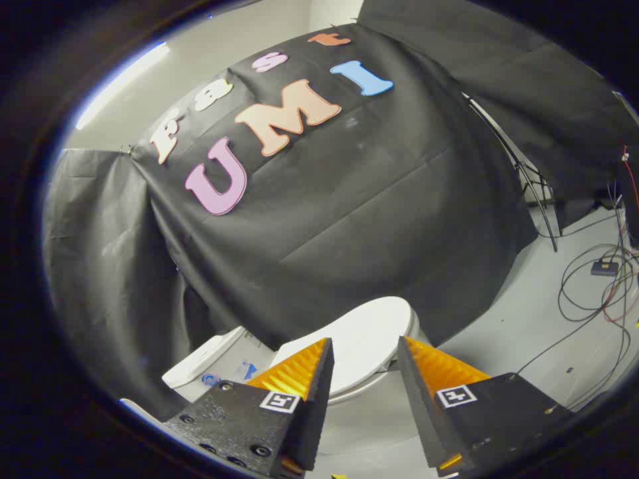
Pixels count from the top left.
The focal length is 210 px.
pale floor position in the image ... (521,319)
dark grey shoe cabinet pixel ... Not visible.
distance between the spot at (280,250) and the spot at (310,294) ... 19.3 cm.
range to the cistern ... 37.4 cm.
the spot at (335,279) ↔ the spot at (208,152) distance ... 79.4 cm.
